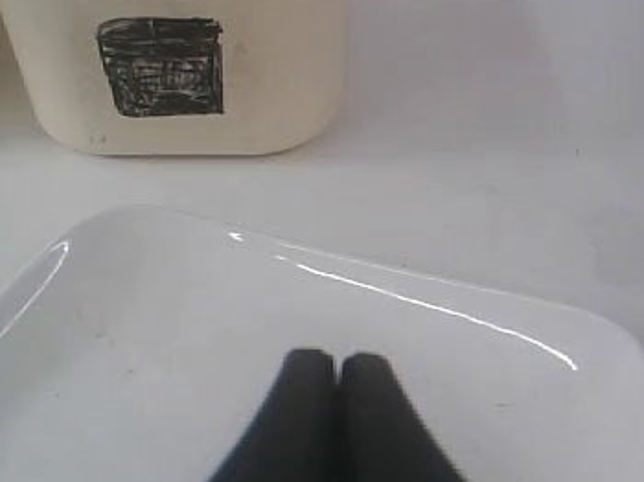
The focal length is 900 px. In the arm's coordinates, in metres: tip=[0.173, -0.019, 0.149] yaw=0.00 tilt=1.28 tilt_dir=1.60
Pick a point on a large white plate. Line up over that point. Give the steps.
Large white plate: pixel (78, 414)
Going straight down, the gripper lands: below the picture
Offset right in the picture ≈ -0.103 m
Offset up in the picture ≈ 0.133 m
Picture right, in the arm's axes = (cos(yaw), sin(yaw)) = (cos(0.00), sin(0.00)) = (1.000, 0.000)
Picture up, in the arm's axes = (-sin(yaw), cos(yaw)) = (0.000, 1.000)
Move = offset right × picture right + offset up × picture up = -0.103 × (1.000, 0.000) + 0.133 × (0.000, 1.000) = (-0.103, 0.133) m
New position = tip + move = (0.173, -0.019) + (-0.103, 0.133) = (0.070, 0.114) m
Distance to move = √((-0.103)² + 0.133²) = 0.168 m
Lined up to begin with (within 0.02 m)? 0.168 ≥ 0.02, so no
